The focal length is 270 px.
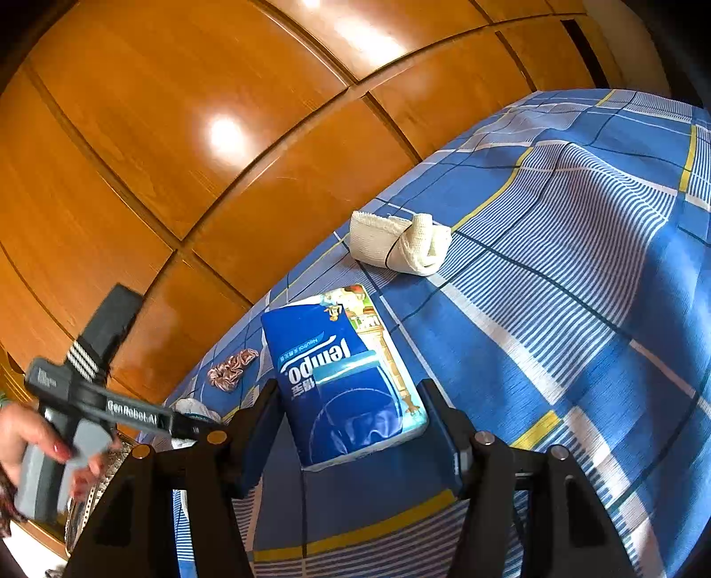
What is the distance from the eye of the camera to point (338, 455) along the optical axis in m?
0.09

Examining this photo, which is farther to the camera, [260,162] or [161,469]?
[260,162]

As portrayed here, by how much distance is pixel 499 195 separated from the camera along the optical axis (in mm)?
189

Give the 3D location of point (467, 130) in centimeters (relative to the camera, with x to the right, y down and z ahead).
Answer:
(19.7, -30.1, 35.3)

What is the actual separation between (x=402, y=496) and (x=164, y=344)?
52.5 centimetres

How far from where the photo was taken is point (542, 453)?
6.5cm

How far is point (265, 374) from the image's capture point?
244 mm

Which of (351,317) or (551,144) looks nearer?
(351,317)

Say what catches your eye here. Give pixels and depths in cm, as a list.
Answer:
- blue Tempo tissue pack (342, 378): 10.7 cm

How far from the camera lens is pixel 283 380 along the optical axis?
0.11m

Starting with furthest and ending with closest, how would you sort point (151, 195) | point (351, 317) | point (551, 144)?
point (151, 195) → point (551, 144) → point (351, 317)

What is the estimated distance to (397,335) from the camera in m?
0.17

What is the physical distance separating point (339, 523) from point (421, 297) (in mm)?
144

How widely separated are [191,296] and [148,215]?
6.43 inches

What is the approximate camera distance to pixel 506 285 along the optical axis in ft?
0.44

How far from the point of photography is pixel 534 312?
11.1 cm

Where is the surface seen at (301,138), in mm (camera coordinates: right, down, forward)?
(-72, -259, 349)

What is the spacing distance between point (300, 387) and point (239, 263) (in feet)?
1.20
